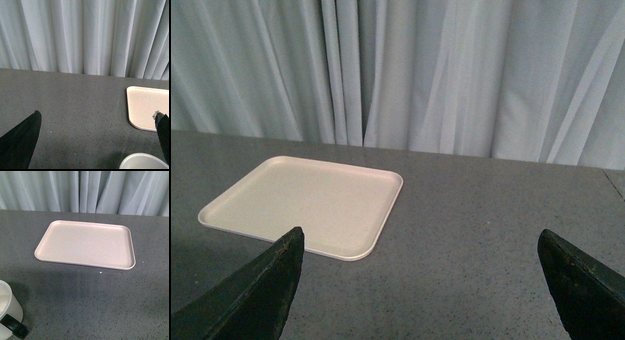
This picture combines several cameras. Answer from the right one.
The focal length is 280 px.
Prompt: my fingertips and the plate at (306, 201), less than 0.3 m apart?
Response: nope

